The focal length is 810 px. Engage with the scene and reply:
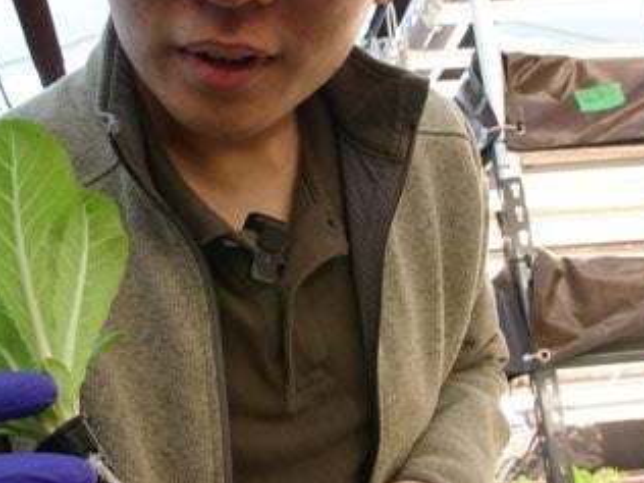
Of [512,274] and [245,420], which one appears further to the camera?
[512,274]

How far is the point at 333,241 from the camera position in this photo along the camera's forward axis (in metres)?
0.91

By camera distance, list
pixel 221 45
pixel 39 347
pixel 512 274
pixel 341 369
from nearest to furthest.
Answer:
1. pixel 39 347
2. pixel 221 45
3. pixel 341 369
4. pixel 512 274

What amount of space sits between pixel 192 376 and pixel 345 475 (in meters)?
0.21

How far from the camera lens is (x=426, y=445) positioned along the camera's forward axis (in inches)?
36.1

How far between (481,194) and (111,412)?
1.86 ft

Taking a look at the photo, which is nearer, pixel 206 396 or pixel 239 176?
pixel 206 396

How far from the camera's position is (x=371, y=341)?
88cm

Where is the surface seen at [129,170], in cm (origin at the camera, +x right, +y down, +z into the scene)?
(-19, -7, 80)

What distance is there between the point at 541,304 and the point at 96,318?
74.9 inches

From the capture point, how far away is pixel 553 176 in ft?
8.90

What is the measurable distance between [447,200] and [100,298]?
1.69ft

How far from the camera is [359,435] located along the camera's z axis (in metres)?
0.89

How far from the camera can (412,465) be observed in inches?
34.4

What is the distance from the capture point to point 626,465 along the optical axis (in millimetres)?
5337

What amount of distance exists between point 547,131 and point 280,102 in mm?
1885

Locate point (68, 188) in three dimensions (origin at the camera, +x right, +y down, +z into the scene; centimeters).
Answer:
(-21, -4, 66)

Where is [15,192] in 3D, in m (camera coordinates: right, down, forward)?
(-0.25, -0.04, 0.64)

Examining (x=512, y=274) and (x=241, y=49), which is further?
(x=512, y=274)

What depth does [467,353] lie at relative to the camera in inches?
45.0

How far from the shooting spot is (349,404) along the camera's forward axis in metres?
0.89

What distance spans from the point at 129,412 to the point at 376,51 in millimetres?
3671

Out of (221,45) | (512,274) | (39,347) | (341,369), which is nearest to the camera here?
(39,347)
